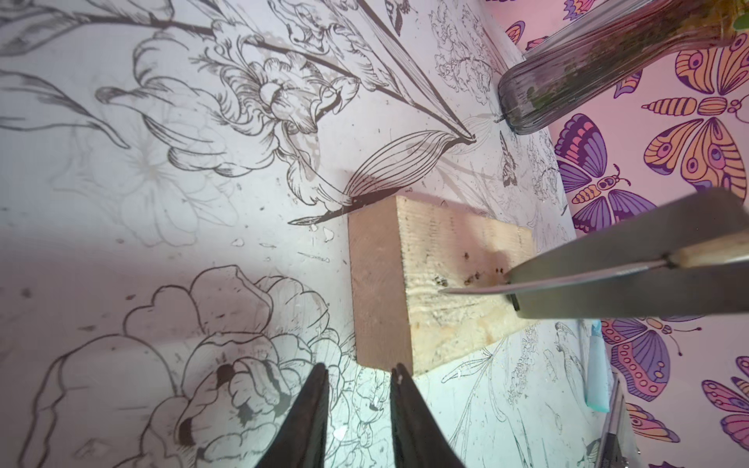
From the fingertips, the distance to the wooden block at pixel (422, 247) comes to 7 cm.
